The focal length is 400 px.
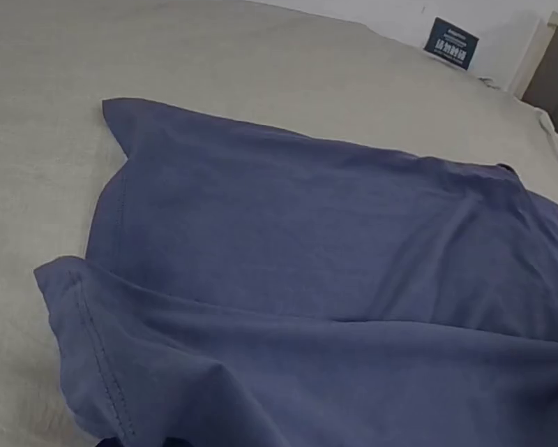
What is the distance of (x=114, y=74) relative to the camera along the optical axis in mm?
368

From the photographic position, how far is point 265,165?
0.312m

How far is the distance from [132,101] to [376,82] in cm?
42.5

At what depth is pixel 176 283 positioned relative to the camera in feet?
0.689

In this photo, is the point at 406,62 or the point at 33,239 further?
the point at 406,62

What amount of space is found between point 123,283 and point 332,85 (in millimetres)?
427

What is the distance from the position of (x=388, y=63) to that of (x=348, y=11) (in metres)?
0.341

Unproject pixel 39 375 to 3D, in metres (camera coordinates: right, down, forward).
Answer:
(-0.109, 0.072, 0.151)

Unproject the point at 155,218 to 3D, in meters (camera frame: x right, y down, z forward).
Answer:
(-0.075, -0.004, 0.236)

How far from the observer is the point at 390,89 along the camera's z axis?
0.612 meters

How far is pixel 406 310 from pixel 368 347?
48 mm

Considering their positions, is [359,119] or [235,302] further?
[359,119]

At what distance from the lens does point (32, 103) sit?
294 mm

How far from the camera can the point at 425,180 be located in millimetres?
394

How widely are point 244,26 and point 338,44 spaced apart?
20.4 centimetres

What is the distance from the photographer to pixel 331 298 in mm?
243

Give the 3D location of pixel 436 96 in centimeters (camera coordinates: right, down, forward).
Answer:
(30.5, -23.5, 70.4)

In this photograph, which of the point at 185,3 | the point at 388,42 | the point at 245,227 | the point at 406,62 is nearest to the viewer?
the point at 245,227

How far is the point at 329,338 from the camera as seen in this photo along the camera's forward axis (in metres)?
0.218

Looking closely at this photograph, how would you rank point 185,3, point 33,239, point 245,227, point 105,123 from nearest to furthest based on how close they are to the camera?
point 33,239
point 245,227
point 105,123
point 185,3

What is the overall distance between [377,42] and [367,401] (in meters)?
0.892

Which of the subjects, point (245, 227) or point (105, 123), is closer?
point (245, 227)

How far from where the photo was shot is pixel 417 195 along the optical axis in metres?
0.364
